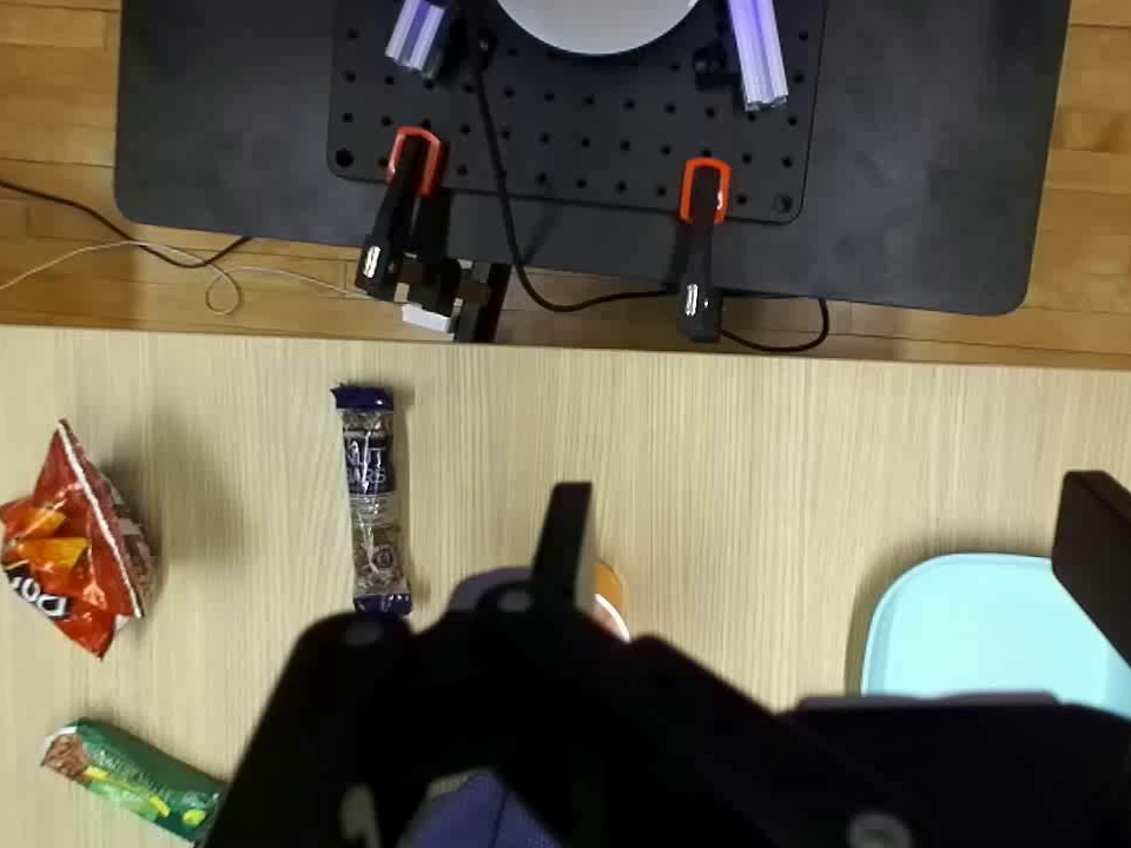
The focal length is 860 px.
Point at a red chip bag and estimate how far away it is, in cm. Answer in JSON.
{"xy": [74, 547], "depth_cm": 54.9}
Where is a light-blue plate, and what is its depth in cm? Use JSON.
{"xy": [964, 625], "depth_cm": 60.3}
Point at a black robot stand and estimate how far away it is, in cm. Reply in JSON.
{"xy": [917, 177], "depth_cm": 54.5}
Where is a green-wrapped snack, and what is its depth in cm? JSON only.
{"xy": [133, 777], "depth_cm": 61.4}
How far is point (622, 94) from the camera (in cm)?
53.8
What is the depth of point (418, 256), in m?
0.551
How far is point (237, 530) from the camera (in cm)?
62.2
